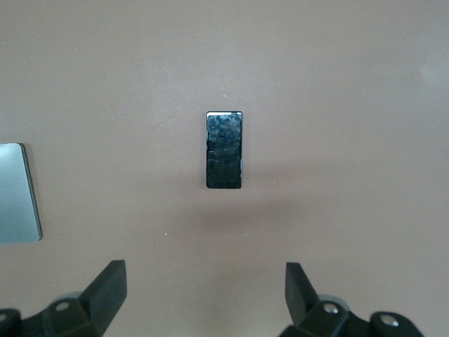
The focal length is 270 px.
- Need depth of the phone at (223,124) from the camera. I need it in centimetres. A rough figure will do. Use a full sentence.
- The depth of the phone at (223,124) is 54cm.
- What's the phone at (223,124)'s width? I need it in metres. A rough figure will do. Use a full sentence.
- In reality, the phone at (223,124) is 0.07m wide.
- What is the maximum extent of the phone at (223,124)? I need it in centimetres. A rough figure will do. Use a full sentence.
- Tip to tip, the phone at (223,124) measures about 16cm.
